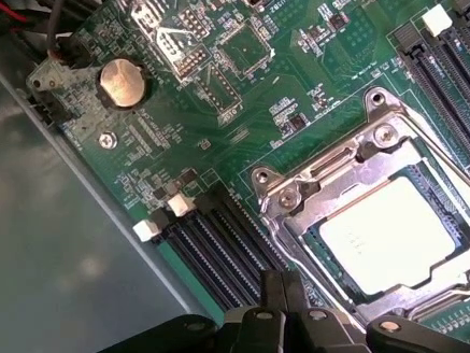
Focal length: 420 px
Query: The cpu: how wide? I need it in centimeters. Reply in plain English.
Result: The estimated width of the cpu is 4.2 centimeters.
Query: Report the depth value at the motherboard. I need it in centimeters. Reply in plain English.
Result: The motherboard is at a depth of 16.7 centimeters.
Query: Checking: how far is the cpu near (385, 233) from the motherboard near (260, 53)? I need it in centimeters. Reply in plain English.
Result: The cpu and the motherboard are 8.7 centimeters apart.
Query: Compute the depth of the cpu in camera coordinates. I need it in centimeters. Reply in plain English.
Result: The camera sees the cpu at a depth of 16.8 centimeters.
